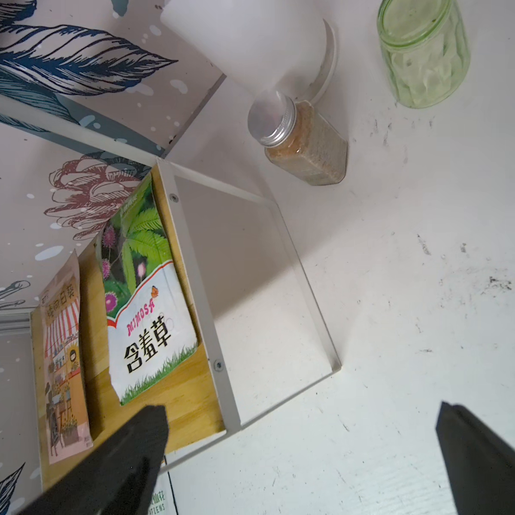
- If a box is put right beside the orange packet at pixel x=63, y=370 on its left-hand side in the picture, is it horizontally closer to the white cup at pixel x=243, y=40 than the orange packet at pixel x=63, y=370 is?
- no
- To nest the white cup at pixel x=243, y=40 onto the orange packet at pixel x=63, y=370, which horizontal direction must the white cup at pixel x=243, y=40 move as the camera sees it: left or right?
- left
